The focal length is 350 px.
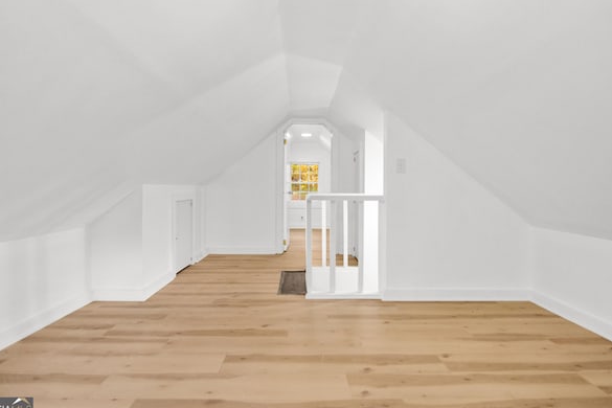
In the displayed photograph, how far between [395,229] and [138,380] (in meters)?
2.25

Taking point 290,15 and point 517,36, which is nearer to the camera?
point 517,36

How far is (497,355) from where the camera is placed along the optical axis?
213 centimetres

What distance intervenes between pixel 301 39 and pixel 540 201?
7.05 feet

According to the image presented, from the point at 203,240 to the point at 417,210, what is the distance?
3297mm

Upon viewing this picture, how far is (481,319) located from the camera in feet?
8.96

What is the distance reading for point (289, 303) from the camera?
3.09 meters

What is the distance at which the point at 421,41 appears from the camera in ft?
6.70

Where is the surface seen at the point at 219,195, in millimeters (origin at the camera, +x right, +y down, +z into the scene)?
(-1354, -140, 5425)

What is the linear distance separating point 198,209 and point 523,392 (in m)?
4.23

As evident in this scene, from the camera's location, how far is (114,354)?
6.89 feet

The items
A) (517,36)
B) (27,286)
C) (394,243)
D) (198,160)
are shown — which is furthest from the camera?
(198,160)

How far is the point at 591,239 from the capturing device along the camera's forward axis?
2545 millimetres

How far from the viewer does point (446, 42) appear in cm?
189

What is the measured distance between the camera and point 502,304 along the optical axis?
3.07 m

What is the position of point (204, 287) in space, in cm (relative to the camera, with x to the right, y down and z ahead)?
(-104, 85, 359)

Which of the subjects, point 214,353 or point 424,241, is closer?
point 214,353

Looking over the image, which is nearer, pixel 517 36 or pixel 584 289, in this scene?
pixel 517 36

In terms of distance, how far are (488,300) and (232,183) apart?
3.77 meters

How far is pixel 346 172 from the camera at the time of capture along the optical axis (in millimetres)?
5554

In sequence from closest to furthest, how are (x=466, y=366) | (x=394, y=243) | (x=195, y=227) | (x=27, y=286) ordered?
(x=466, y=366) → (x=27, y=286) → (x=394, y=243) → (x=195, y=227)

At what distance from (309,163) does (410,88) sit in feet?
23.0

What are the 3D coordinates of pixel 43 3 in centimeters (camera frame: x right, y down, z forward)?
(-78, -59, 101)
